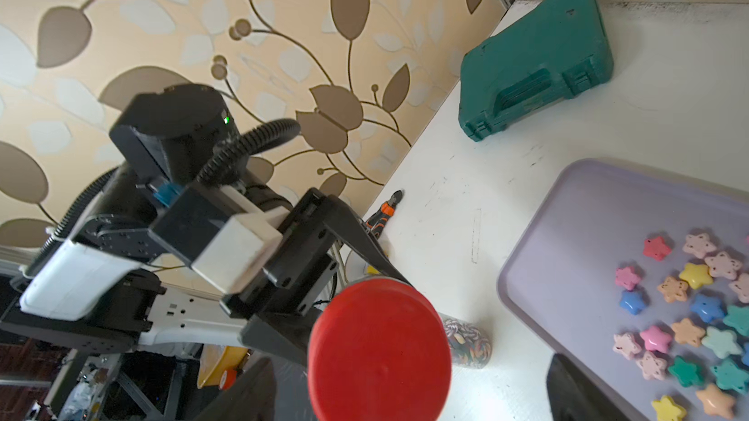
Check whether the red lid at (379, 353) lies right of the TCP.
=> No.
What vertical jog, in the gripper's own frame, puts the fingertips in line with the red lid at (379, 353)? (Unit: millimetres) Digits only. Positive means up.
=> -23
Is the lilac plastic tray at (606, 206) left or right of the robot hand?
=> right
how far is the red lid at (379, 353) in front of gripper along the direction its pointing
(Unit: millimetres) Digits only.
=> 26
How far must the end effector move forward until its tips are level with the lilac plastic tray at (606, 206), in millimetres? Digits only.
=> 272
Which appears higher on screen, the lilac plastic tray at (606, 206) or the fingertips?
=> The lilac plastic tray at (606, 206).
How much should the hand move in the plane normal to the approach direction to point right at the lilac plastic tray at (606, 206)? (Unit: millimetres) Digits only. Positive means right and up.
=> [245, -84]
